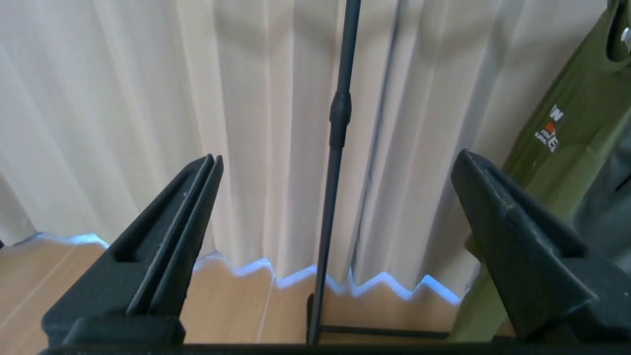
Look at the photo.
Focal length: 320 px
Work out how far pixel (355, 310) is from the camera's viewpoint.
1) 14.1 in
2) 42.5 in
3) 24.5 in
2
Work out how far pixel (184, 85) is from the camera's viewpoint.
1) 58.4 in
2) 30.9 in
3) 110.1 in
2
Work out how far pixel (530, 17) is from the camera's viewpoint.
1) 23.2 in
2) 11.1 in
1
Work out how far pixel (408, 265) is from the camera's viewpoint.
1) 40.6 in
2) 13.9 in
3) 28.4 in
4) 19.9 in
1
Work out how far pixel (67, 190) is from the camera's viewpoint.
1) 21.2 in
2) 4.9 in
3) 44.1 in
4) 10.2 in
3
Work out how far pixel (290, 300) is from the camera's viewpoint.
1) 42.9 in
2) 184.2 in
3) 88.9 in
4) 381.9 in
1
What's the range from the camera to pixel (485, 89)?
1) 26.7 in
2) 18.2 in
1
